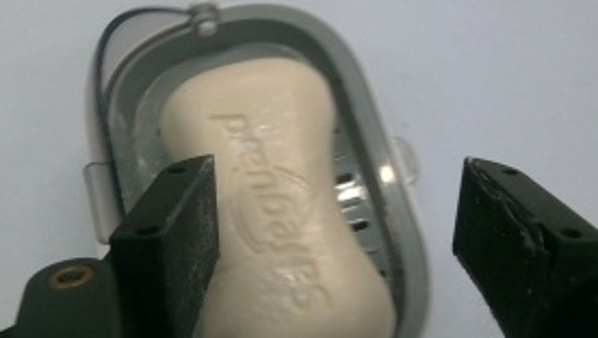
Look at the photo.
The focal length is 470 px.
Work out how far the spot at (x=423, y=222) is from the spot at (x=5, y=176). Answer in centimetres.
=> 15.9 cm
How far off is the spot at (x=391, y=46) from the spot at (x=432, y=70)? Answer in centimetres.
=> 2.0 cm
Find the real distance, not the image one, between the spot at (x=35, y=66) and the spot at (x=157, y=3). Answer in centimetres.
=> 5.4 cm
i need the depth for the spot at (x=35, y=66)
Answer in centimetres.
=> 18.9 cm
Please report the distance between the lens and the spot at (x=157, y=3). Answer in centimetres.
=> 20.2 cm
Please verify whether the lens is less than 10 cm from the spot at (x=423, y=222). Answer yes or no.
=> No
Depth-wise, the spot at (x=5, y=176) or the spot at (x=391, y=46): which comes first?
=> The spot at (x=5, y=176)
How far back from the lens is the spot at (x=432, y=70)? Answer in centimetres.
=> 20.4 cm
